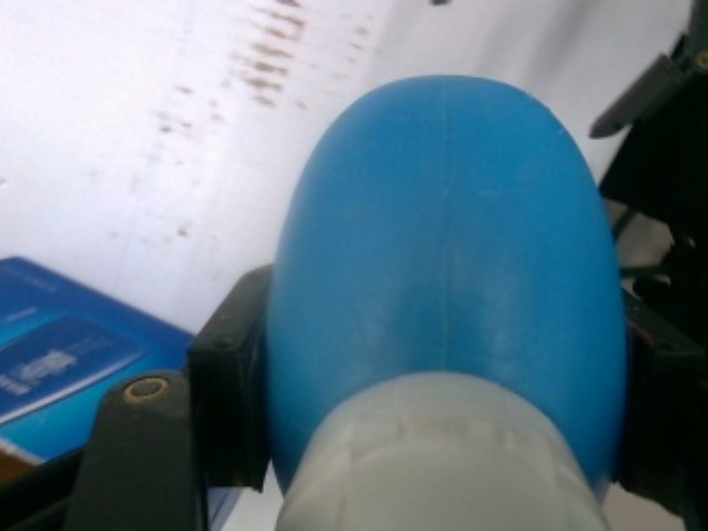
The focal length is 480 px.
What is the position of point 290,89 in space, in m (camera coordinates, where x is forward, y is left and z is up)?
(0.334, 0.043, 0.121)

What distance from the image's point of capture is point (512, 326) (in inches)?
2.71

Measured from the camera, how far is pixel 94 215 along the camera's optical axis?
14.71 inches

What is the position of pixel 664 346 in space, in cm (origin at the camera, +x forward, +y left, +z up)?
(7.3, -4.9, -1.3)

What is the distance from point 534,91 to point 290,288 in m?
0.304

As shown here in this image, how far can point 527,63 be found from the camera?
0.319 meters

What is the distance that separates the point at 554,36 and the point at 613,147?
0.087 metres

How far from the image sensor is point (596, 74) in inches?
12.51

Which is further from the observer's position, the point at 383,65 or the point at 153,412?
the point at 383,65

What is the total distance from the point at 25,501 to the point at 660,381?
0.092m

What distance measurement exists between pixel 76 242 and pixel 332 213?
0.371m

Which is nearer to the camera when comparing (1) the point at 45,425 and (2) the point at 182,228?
(1) the point at 45,425

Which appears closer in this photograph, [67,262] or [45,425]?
[45,425]

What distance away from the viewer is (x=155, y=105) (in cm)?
34.7

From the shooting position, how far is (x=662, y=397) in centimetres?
7.3

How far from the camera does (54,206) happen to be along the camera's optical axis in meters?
0.377

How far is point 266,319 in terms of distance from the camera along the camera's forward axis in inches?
3.30
